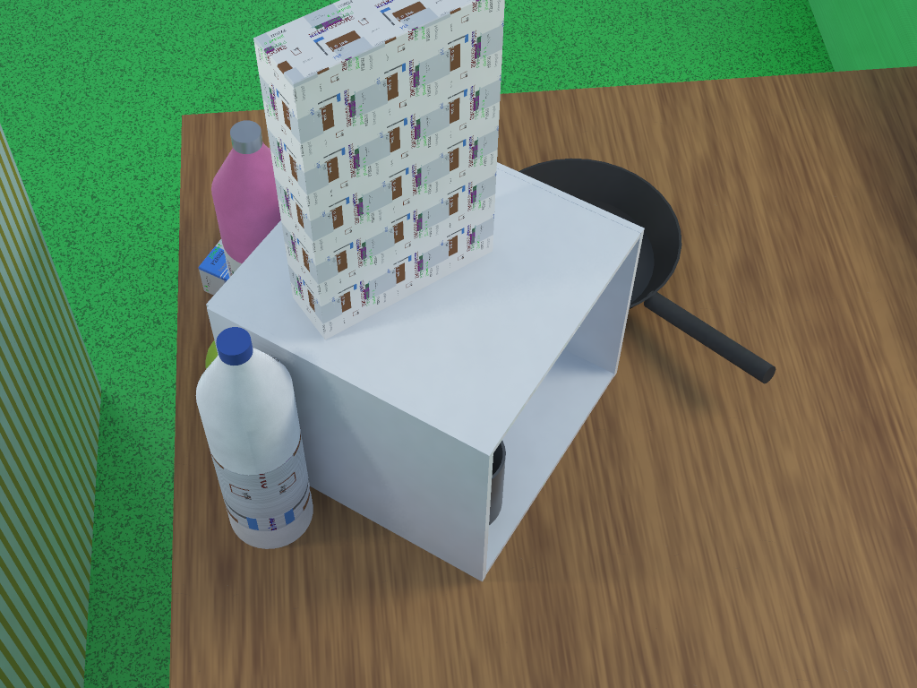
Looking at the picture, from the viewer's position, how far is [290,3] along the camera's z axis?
280.5 cm

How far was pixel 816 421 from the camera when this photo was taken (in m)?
1.479

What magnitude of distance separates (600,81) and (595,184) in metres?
1.087

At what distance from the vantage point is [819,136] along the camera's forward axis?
5.668ft

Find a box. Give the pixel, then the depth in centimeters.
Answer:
(382, 147), 107.5 centimeters

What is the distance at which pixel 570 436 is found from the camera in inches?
57.34

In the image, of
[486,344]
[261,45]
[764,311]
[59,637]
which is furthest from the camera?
[59,637]

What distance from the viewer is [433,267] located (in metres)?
1.246

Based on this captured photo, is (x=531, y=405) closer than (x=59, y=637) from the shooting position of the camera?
Yes

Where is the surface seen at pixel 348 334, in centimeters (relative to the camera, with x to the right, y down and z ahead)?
(-10.1, -0.9, 123.0)

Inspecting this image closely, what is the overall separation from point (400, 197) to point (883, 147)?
2.758 ft

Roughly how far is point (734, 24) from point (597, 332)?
1528 mm

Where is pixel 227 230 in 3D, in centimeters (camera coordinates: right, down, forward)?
(-23.7, -11.6, 136.8)

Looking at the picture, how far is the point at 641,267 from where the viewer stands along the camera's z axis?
5.237 ft

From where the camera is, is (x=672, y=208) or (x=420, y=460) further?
(x=672, y=208)

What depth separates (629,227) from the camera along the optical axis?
1.306 metres

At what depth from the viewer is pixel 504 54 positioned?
272.2 centimetres

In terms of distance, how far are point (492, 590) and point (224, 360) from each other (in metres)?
0.391
